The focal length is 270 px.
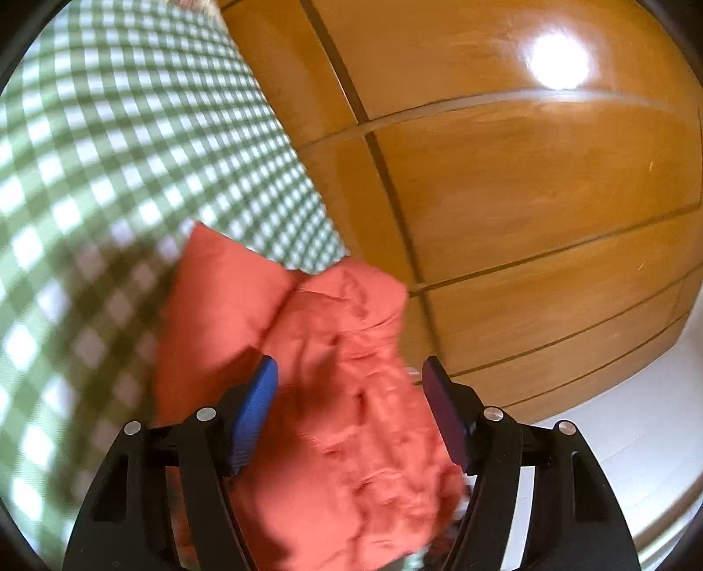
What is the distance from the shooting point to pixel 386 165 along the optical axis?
47.9 centimetres

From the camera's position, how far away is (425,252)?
1.918ft

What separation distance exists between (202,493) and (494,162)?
604 mm

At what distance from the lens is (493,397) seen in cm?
91.0

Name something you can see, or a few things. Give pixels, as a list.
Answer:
- green checked cloth (110, 154)

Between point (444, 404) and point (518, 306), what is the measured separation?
2.301ft

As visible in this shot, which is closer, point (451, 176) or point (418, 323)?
point (451, 176)

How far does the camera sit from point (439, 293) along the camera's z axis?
0.645 metres

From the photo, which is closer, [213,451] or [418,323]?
[213,451]

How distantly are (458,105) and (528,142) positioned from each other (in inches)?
6.85

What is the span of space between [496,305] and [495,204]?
0.911 ft

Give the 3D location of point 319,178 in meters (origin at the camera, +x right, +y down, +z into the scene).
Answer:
(-0.061, -0.233, 0.504)

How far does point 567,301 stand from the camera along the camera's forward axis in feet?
2.028

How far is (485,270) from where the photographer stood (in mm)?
595

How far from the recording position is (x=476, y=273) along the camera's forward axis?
60.3 cm

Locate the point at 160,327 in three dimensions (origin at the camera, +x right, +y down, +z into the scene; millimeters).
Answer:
(-117, 20, 137)

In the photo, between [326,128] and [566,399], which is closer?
[326,128]

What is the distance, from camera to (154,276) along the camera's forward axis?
0.138m
